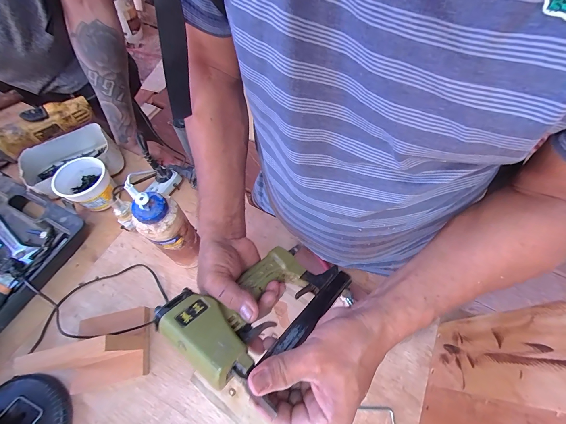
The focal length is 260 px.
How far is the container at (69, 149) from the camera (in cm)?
57.3
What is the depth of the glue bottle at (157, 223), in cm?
40.2
